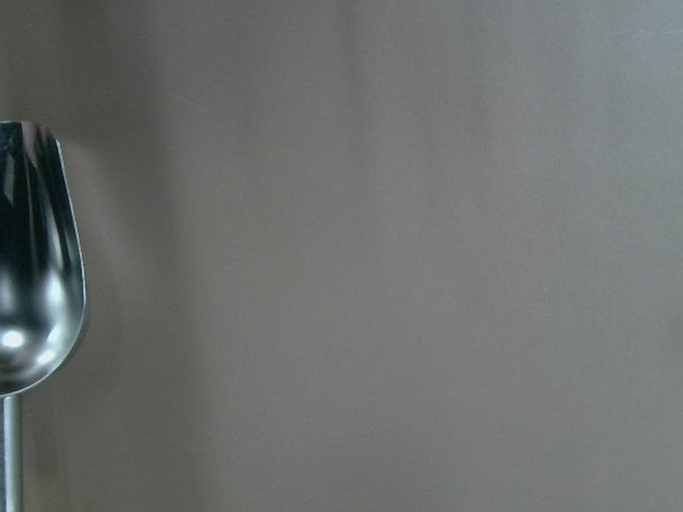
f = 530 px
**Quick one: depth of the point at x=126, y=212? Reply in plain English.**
The camera is separated from the point at x=126, y=212 by 30.6 cm.

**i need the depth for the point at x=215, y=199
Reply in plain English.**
Looking through the camera, the point at x=215, y=199 is about 30.8 cm away.

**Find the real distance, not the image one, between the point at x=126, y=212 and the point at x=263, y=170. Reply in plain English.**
The point at x=126, y=212 and the point at x=263, y=170 sit about 8.4 cm from each other.

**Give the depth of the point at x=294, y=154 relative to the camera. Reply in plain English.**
The point at x=294, y=154 sits 30.6 cm from the camera.

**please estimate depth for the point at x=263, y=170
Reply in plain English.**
As far as I can tell, the point at x=263, y=170 is 30.7 cm from the camera.

